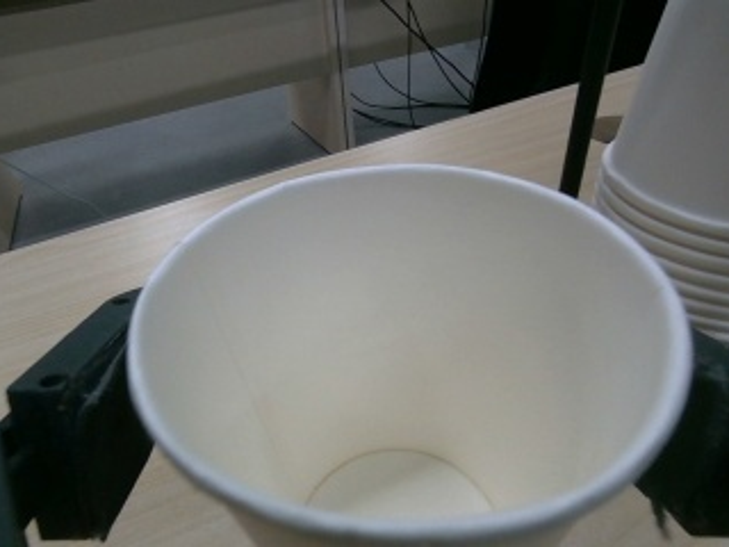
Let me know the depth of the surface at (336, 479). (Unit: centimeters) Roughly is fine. Looking through the camera, the surface at (336, 479) is about 13 cm away.
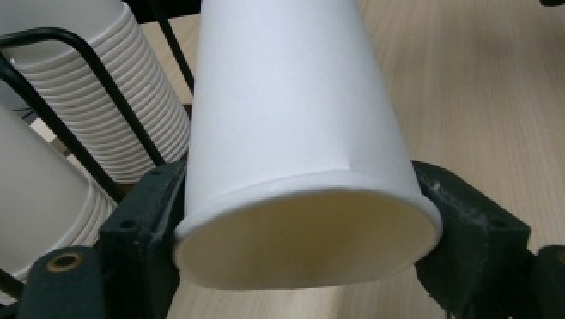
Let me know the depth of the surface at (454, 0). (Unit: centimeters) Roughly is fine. Looking through the camera, the surface at (454, 0) is about 35 cm away.
